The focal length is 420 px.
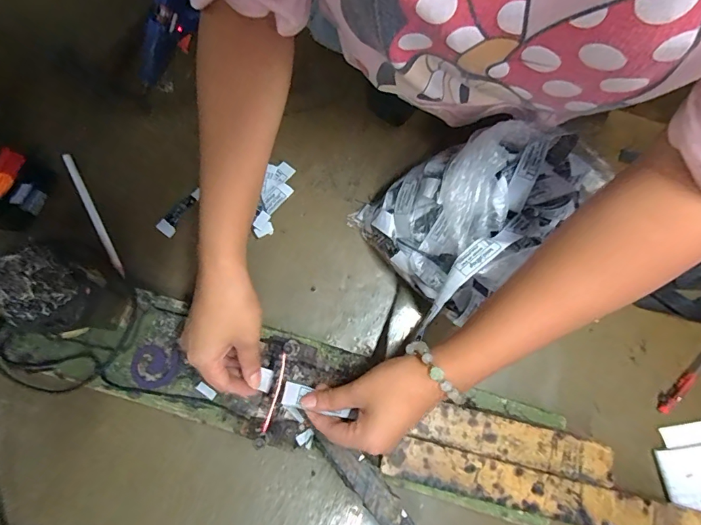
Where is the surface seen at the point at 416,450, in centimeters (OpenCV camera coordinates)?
(6.0, 17.4, 39.6)

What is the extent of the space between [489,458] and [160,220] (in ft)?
1.372

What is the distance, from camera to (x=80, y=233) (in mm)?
475

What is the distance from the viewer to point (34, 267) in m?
0.343

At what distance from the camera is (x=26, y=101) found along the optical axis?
486 mm

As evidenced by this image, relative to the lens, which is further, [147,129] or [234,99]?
[147,129]

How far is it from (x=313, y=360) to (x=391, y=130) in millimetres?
291

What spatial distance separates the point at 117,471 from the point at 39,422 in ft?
0.316

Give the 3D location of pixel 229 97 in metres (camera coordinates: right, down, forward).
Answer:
(-0.097, -0.131, 0.329)

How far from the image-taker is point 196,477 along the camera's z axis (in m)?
0.407

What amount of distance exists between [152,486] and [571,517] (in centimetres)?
39.5

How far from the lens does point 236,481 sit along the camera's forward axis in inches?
16.22

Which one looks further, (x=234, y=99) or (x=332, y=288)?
(x=332, y=288)

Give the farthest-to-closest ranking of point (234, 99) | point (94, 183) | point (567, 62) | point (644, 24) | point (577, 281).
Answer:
point (94, 183), point (234, 99), point (577, 281), point (567, 62), point (644, 24)

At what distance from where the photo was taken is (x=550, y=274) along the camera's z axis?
0.966ft

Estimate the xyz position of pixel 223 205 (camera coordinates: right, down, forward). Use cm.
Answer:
(-10.3, -4.6, 33.4)

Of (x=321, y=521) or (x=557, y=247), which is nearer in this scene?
(x=557, y=247)

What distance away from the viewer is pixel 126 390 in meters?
0.413

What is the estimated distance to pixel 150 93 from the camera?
505mm

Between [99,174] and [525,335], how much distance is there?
476 mm

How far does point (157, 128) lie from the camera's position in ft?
1.650

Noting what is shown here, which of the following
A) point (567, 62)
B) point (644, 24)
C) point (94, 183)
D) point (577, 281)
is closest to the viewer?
point (644, 24)

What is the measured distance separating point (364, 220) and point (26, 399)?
40.4 centimetres
